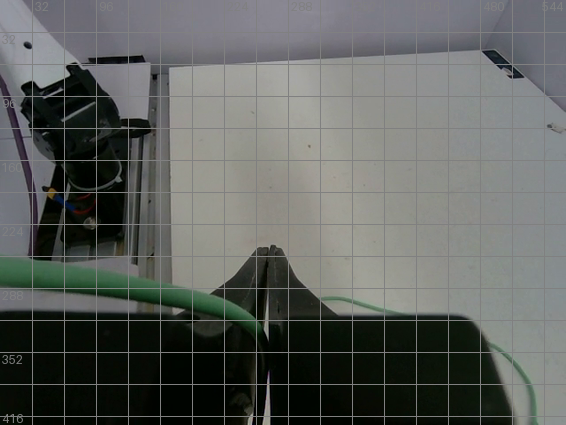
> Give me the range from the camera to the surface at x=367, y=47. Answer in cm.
72 cm.
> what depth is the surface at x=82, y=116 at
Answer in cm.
35 cm.
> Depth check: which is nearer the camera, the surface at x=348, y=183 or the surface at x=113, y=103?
The surface at x=113, y=103.
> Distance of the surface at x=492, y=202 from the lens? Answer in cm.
48 cm.
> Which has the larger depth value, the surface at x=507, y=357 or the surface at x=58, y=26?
The surface at x=58, y=26.
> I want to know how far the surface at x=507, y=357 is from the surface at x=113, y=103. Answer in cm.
50 cm.
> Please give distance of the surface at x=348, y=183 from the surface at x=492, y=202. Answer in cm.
20 cm.
